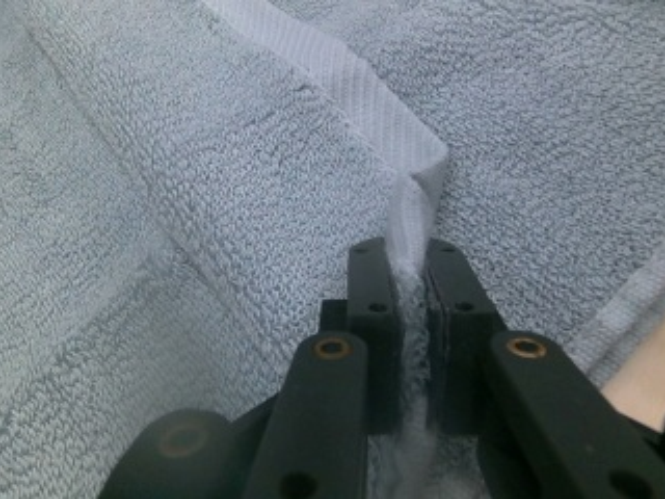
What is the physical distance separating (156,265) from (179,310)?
0.020m

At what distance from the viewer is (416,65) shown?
0.512 ft

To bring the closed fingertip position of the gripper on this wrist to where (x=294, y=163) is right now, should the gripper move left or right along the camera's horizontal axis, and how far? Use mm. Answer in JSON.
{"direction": "left", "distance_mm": 27}

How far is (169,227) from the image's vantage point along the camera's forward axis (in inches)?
5.39

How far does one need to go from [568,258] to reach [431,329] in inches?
1.47

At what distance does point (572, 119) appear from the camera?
11.8 centimetres

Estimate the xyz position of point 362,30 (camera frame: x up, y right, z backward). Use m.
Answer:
(0.082, 0.011, -0.169)

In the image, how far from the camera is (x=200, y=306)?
122 millimetres

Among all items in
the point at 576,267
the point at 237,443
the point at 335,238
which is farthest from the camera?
the point at 335,238

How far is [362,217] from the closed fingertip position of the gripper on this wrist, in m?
0.017

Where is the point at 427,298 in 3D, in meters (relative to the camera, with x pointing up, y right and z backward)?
(-0.010, 0.019, -0.088)

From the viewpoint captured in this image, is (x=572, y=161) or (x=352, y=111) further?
(x=352, y=111)

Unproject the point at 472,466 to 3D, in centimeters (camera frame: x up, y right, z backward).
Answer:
(-4.1, 2.7, -8.4)

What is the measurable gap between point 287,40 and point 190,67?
0.039m

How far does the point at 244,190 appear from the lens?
0.433 ft

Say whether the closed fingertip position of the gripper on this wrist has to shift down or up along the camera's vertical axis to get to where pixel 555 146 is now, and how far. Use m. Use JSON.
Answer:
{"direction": "up", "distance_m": 0.033}

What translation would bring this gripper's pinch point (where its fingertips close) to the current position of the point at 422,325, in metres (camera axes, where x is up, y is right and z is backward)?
(-0.008, 0.002, 0.024)

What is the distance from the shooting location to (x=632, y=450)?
0.154ft

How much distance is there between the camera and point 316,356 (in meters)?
0.067

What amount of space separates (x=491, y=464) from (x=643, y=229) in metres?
0.061

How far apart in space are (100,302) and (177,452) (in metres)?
0.096

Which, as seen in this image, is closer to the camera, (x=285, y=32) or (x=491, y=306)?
(x=491, y=306)

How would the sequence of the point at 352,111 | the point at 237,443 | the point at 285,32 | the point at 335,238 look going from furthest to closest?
1. the point at 285,32
2. the point at 352,111
3. the point at 335,238
4. the point at 237,443

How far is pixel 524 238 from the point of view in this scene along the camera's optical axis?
0.332 feet

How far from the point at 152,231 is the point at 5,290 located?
5.8 centimetres

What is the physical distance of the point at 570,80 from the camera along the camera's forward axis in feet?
0.416

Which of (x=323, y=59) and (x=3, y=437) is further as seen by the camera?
(x=323, y=59)
